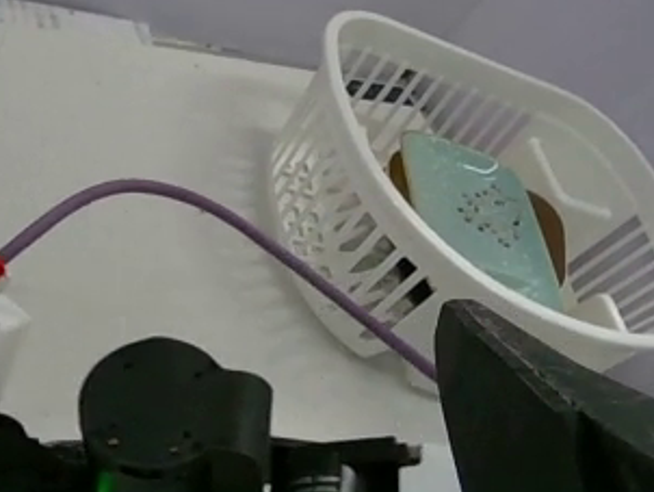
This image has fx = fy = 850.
camera to the point at (124, 319) longer than camera to the point at (256, 96)? Return a boolean.
Answer:
false
From the camera, how far is the point at (631, 319)?
Answer:
approx. 33.4 inches
camera to the point at (624, 48) longer than camera to the point at (1, 458)? Return a boolean.
Answer:
true
Which one's further back, the point at (533, 204) or the point at (187, 321)?
Answer:
the point at (533, 204)
How far do you reckon the point at (256, 96) is from the point at (187, 321)?
Answer:
approx. 12.8 inches
